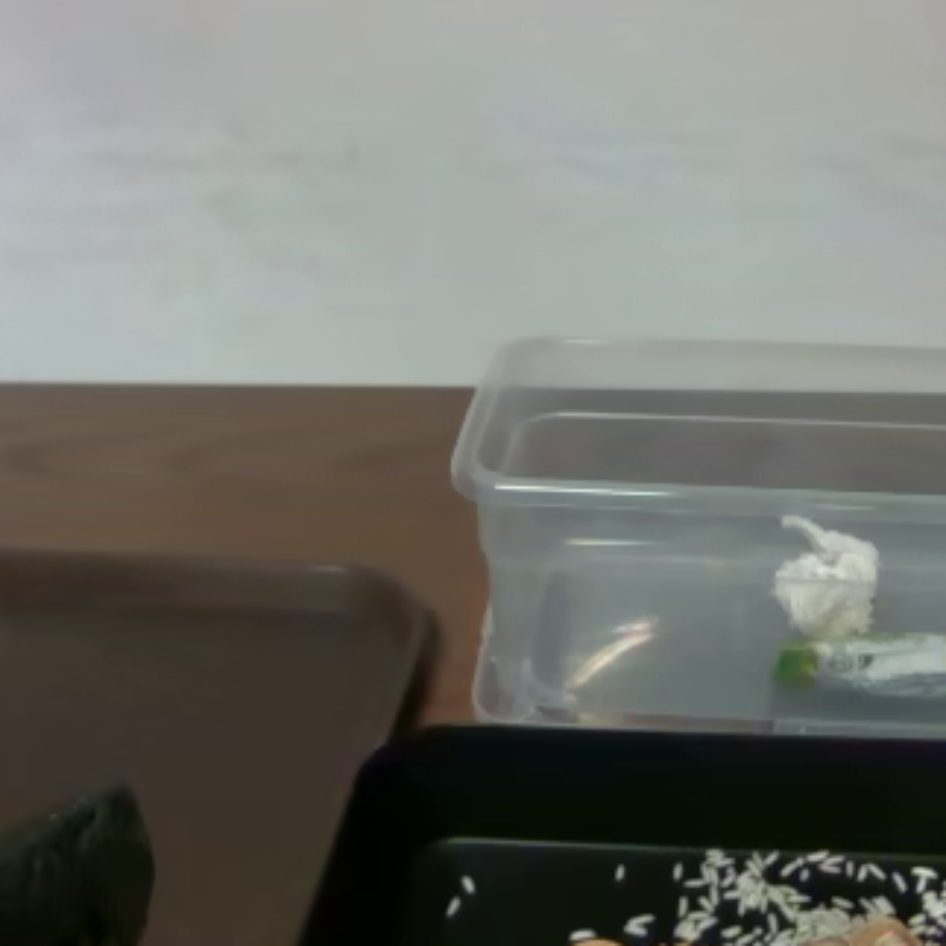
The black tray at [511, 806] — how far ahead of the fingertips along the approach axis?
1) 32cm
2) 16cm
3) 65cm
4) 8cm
2
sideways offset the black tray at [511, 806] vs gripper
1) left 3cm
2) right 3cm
1
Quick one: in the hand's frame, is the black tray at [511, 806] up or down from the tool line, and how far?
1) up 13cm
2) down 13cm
2
